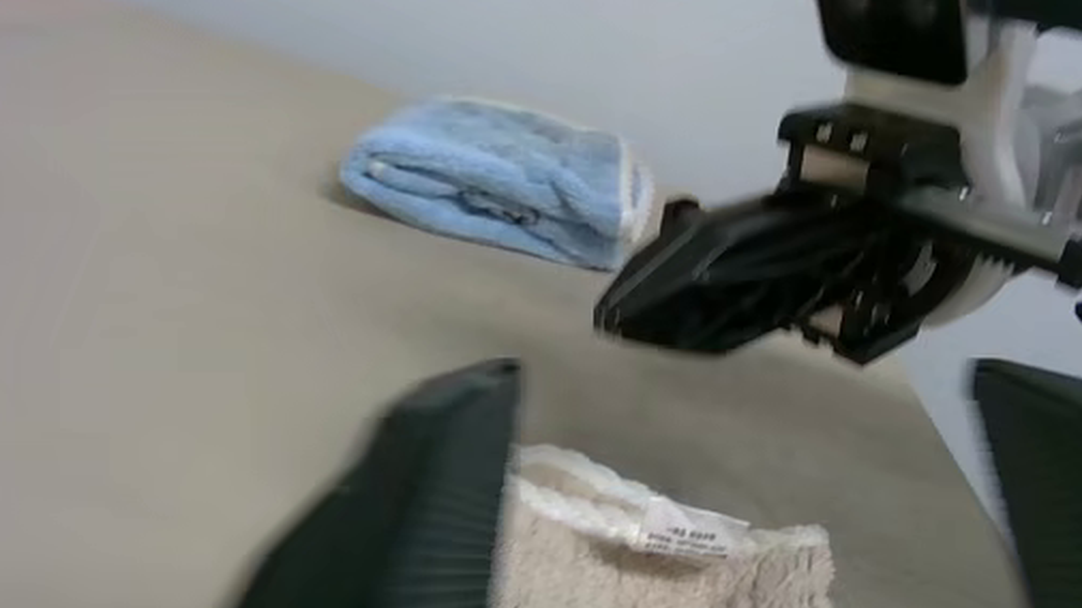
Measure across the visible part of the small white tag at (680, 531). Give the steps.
Actual size: about 2.8 cm
Edge pixels: (643, 522), (734, 546)
Size in the image = sqrt((734 - 643)^2 + (546 - 522)^2) = 94 px
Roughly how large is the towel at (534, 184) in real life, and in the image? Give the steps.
Actual size: about 14.9 cm
Edge pixels: (358, 142), (648, 211)
Size in the image = sqrt((648 - 358)^2 + (211 - 142)^2) = 298 px
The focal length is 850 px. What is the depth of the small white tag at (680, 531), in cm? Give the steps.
Depth = focal length * actual size / size in the image = 850 * 2.8 / 94 = 25.3 cm
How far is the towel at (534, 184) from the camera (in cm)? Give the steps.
Depth = focal length * actual size / size in the image = 850 * 14.9 / 298 = 42.5 cm
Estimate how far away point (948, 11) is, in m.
0.184
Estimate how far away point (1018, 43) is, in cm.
20.0
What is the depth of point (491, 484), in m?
0.091
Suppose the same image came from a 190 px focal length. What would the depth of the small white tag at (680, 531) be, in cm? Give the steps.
Depth = focal length * actual size / size in the image = 190 * 2.8 / 94 = 5.7 cm
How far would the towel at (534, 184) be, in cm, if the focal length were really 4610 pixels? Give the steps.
Depth = focal length * actual size / size in the image = 4610 * 14.9 / 298 = 230.5 cm
